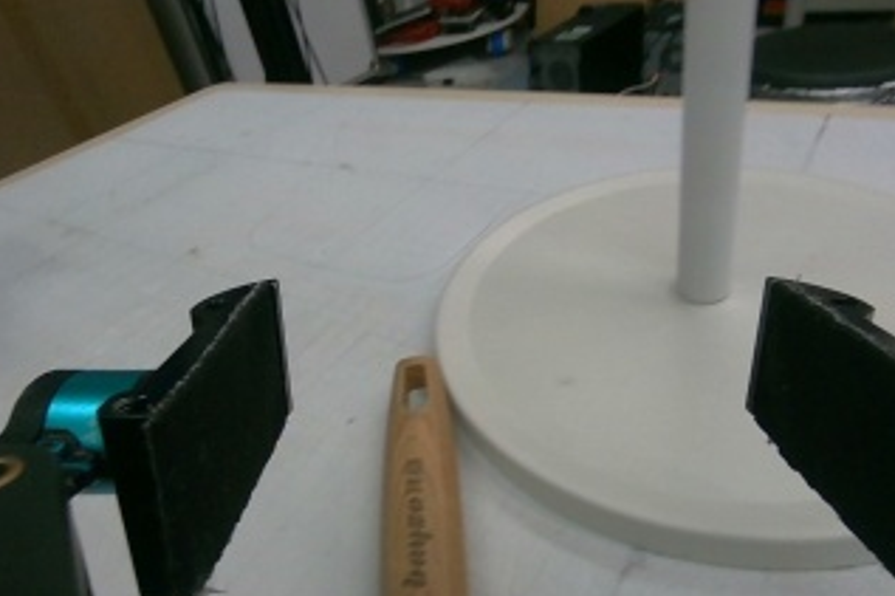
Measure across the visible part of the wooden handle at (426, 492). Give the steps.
True size ≈ 2.1 cm
Edges: (385, 492), (458, 492)
Size in pixels = 458 − 385 = 73 px
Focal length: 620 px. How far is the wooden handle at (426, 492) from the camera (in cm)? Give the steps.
Distance = focal length × true size / size in pixels = 620 × 2.1 / 73 = 17.8 cm
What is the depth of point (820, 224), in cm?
24.7
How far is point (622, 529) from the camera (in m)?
0.168
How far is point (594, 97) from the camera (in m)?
0.454
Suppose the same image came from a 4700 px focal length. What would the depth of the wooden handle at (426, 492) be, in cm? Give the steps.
Distance = focal length × true size / size in pixels = 4700 × 2.1 / 73 = 135.2 cm
